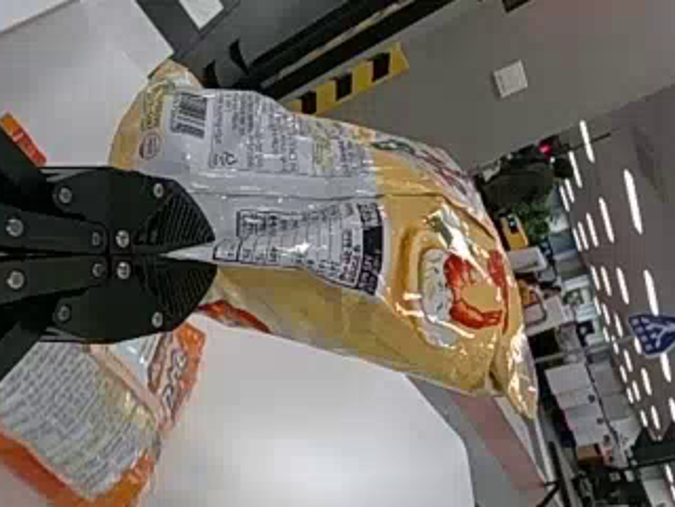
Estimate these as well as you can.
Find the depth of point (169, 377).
0.35 m.
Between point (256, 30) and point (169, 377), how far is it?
2.77 m.
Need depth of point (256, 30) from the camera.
2.71 m.
